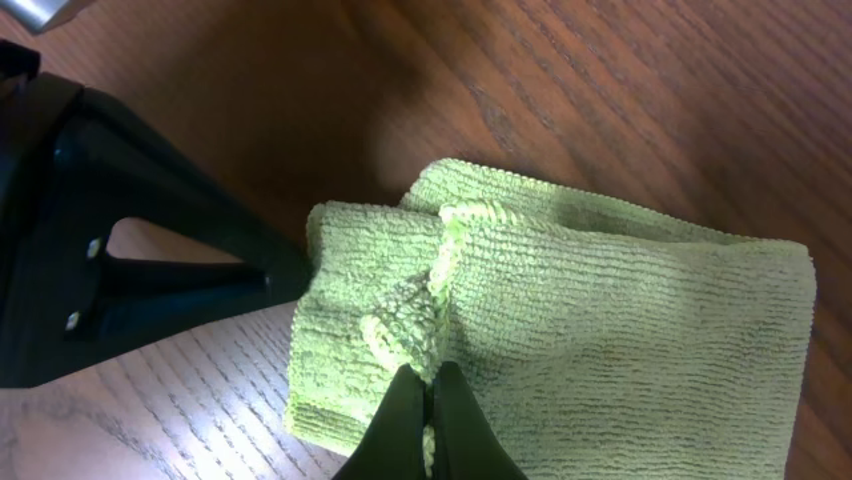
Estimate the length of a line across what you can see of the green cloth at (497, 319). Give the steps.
True size ≈ 16.9 cm
Edges: (305, 294), (803, 359)
Size in the image = √((803 − 305)² + (359 − 294)²) = 502 px
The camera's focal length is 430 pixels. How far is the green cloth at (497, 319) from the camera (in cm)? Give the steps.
Distance from the camera = focal length × true size / size in the image = 430 × 16.9 / 502 = 14.5 cm
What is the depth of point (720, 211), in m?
0.164
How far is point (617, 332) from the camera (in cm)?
13.5
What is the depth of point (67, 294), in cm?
10.0
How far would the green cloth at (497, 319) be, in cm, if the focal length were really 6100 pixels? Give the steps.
Distance from the camera = focal length × true size / size in the image = 6100 × 16.9 / 502 = 205.4 cm
